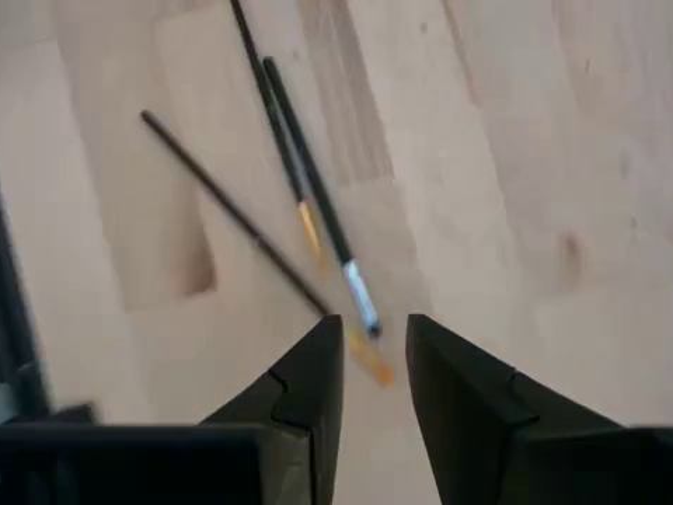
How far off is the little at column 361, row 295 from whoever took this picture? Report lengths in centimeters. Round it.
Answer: 22cm
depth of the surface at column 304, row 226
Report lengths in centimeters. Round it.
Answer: 22cm
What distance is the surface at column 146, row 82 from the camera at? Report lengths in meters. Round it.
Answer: 0.22m
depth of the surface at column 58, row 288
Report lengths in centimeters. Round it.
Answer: 21cm
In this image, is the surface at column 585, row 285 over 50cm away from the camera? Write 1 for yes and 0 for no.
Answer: 0
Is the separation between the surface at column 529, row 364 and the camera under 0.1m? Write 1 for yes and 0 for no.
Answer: 0
